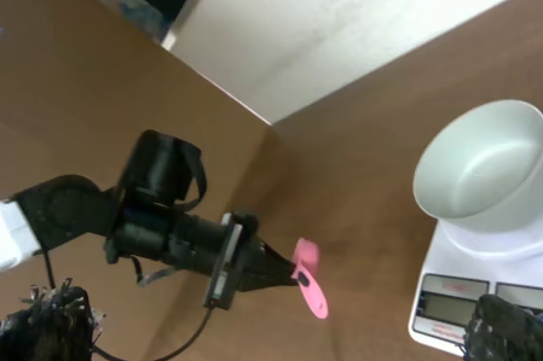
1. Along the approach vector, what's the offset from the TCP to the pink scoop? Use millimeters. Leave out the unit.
275
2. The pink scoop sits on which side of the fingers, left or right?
right
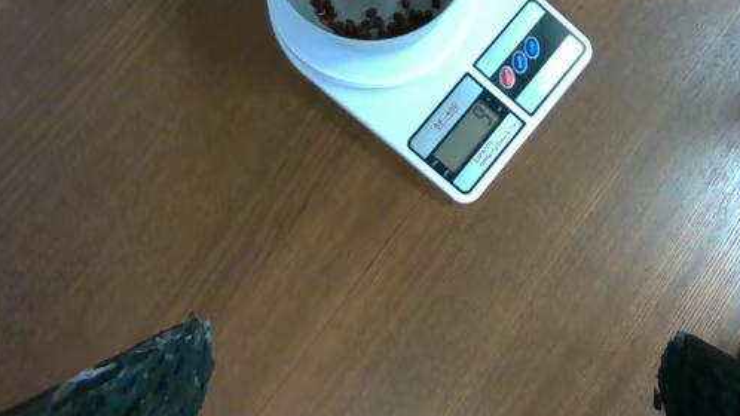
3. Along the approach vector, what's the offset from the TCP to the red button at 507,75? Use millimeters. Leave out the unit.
272
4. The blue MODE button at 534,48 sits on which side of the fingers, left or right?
right
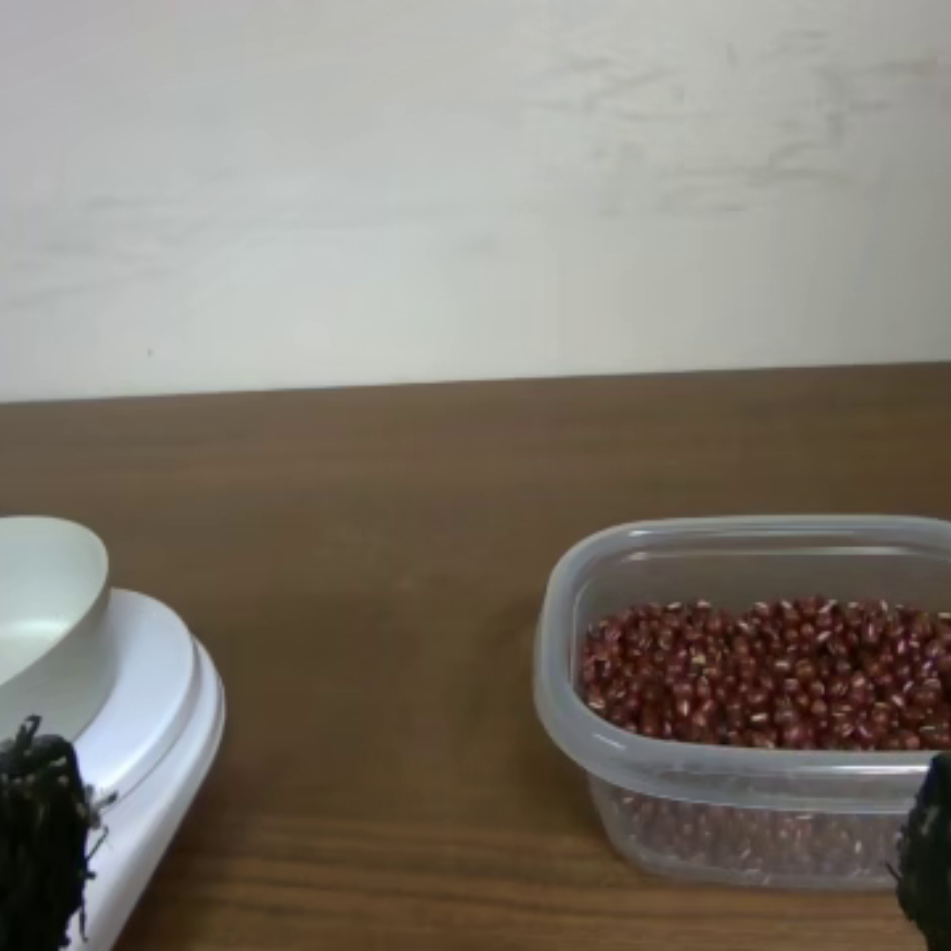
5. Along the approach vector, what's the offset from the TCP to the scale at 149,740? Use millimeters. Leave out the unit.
155
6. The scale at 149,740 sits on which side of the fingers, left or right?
left
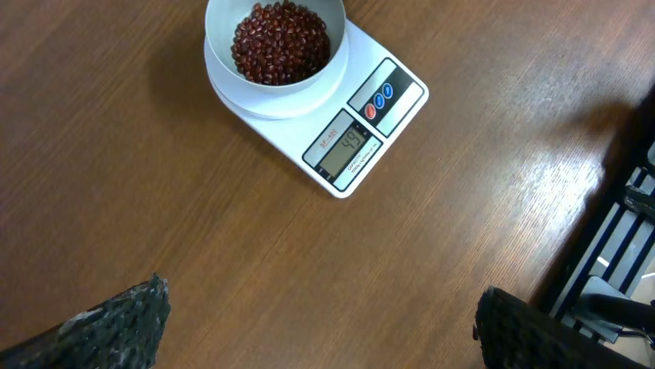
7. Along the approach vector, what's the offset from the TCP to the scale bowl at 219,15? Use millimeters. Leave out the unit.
258
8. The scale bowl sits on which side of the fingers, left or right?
left
